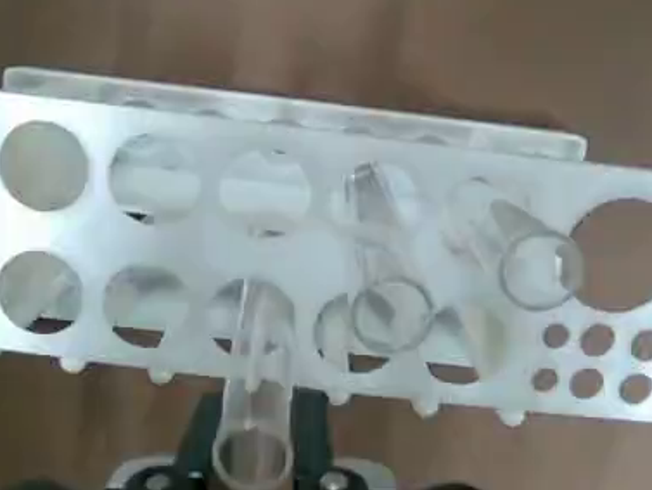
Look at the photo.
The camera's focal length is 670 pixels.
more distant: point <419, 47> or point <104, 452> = Point <104, 452>.
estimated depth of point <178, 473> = 11.5 cm.
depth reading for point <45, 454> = 29.6 cm.
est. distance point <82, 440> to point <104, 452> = 1.1 cm.
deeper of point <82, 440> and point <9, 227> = Point <82, 440>.
